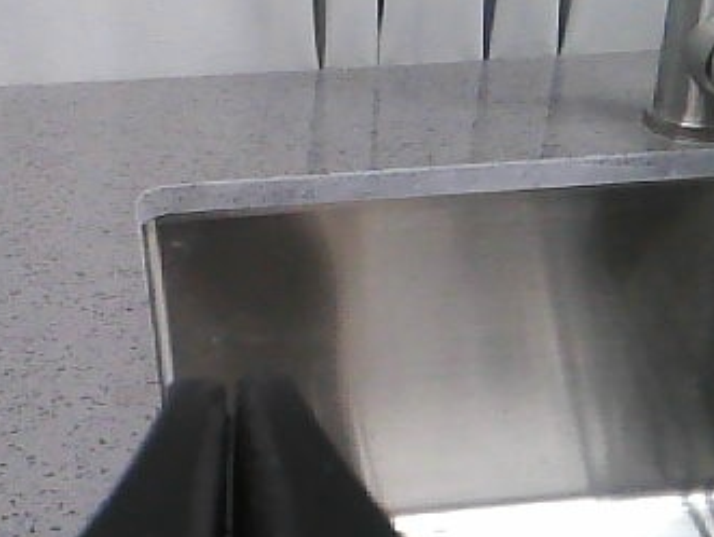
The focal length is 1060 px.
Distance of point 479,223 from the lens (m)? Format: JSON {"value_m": 0.532}
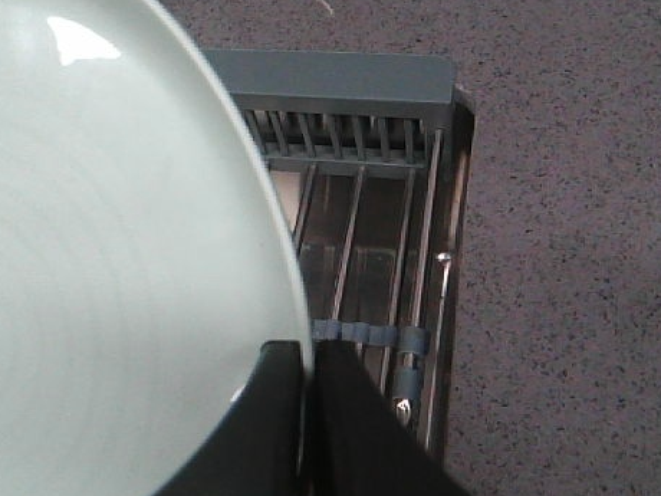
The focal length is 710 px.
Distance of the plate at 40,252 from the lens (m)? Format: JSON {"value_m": 0.146}
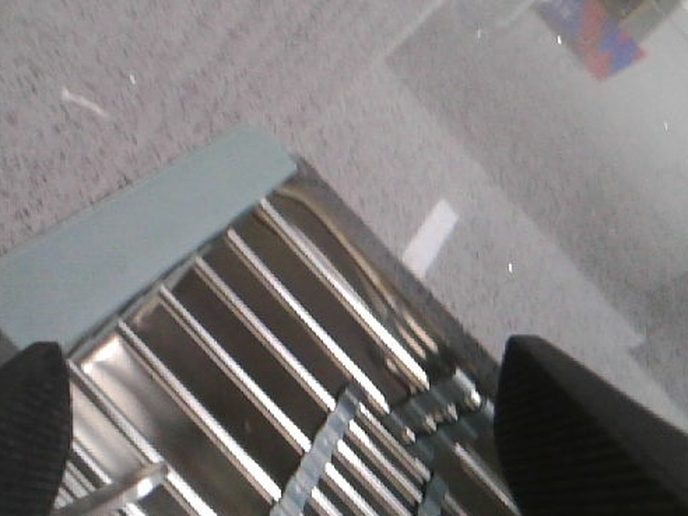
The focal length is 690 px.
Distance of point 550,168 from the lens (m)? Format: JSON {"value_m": 0.623}
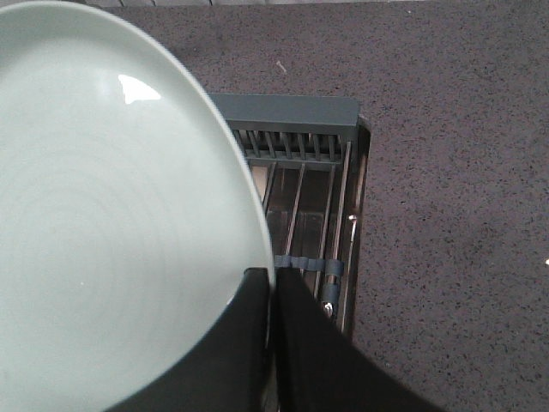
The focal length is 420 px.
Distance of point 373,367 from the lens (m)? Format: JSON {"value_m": 0.071}
